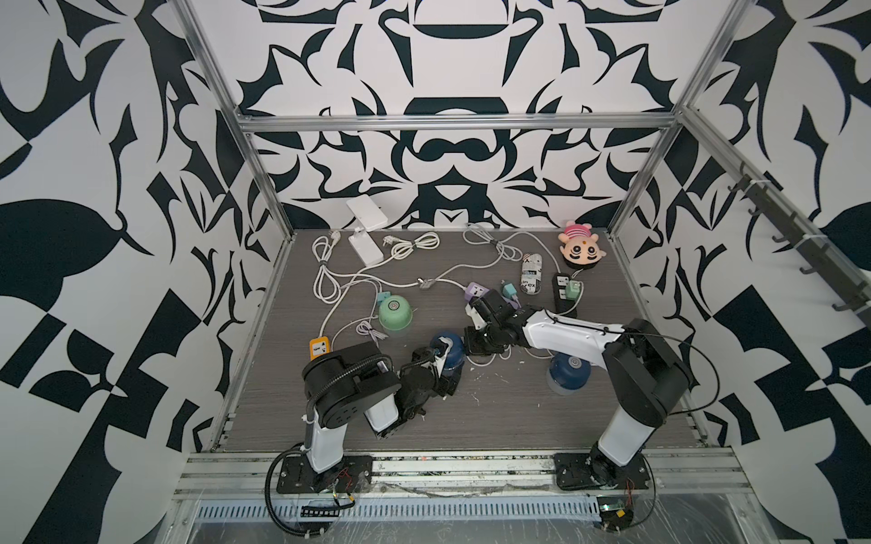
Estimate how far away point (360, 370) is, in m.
0.57
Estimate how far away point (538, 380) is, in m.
0.89
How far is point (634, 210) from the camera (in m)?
1.16
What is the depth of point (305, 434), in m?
0.56
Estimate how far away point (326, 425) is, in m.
0.48
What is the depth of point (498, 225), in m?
1.25
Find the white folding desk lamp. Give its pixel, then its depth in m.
(369, 218), 0.910 m
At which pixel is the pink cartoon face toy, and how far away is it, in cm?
(579, 248), 106.5 cm
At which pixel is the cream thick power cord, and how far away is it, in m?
(426, 283), 1.049 m
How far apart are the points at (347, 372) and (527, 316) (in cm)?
35.8
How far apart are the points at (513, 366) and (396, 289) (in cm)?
41.0
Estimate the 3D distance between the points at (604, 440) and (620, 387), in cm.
21.9
